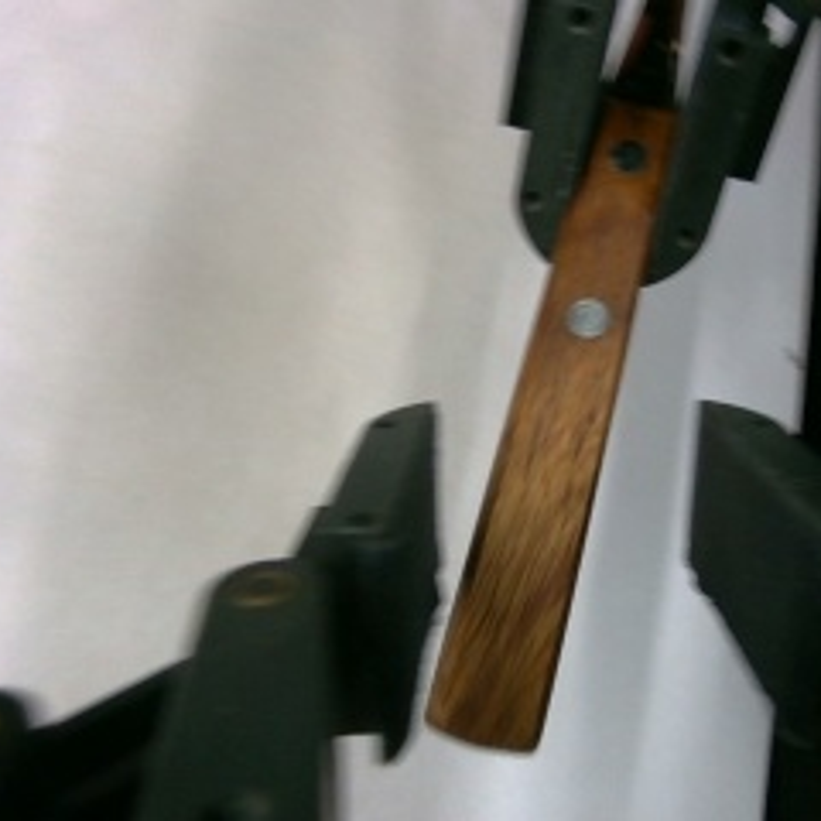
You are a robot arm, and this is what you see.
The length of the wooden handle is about 0.096 m.
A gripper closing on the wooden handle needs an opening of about 0.014 m.
